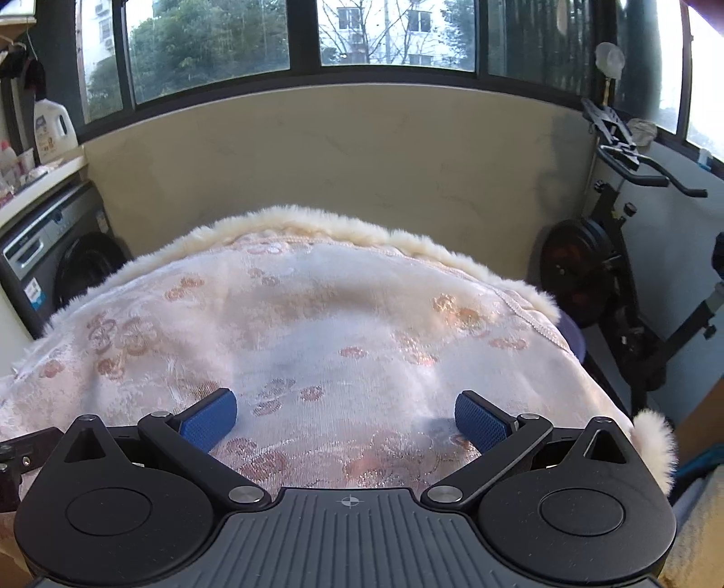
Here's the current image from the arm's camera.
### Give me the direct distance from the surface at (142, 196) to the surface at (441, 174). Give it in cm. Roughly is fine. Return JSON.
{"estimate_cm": 123}

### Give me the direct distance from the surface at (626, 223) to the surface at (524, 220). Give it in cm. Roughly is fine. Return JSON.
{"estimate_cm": 56}

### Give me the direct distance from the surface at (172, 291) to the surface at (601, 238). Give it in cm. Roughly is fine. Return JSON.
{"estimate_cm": 144}

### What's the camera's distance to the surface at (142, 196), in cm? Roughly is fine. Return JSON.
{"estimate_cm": 116}

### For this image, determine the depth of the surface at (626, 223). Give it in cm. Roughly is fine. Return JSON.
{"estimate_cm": 93}

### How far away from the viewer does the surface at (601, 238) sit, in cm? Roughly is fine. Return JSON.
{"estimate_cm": 105}

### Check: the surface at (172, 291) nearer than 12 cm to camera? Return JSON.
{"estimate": false}

